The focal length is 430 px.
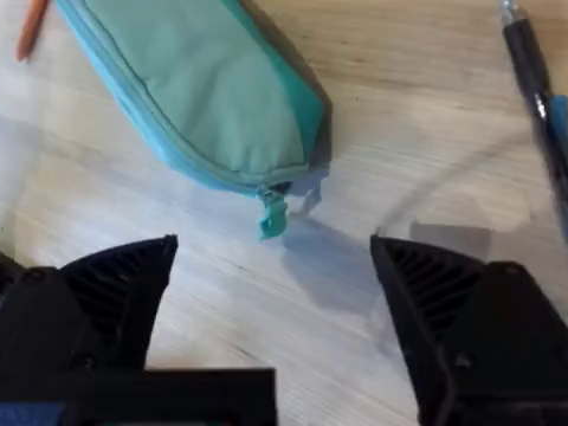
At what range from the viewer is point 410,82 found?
238mm

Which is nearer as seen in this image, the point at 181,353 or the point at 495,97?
the point at 495,97

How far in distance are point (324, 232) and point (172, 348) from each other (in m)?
0.175

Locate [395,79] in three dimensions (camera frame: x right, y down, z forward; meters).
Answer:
(0.062, -0.074, 0.241)

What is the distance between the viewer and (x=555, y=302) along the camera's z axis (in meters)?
0.219

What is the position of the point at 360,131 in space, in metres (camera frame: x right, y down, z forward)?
(0.044, -0.048, 0.254)

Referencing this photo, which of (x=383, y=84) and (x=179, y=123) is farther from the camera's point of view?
(x=383, y=84)

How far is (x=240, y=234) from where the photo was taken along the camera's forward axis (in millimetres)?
306

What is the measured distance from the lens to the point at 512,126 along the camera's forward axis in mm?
217

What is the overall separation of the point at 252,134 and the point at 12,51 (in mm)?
331

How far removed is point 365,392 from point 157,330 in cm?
17.9

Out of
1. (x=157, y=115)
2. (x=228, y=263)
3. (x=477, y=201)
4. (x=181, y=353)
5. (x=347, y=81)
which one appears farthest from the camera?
(x=181, y=353)

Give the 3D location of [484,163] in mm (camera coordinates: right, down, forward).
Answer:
(103, -25, 225)

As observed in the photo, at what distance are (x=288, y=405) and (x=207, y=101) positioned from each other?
217 mm

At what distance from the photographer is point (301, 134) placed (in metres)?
0.238

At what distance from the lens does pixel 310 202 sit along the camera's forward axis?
27.6cm

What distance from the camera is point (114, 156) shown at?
358 millimetres

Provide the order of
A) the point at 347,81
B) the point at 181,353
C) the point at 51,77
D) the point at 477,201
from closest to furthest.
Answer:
the point at 477,201, the point at 347,81, the point at 181,353, the point at 51,77

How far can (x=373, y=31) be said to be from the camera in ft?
0.798

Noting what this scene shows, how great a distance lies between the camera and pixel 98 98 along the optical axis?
1.174 feet

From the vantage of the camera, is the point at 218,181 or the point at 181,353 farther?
the point at 181,353

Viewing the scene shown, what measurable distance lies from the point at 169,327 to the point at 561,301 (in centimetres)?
27.2

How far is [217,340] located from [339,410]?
0.336 ft
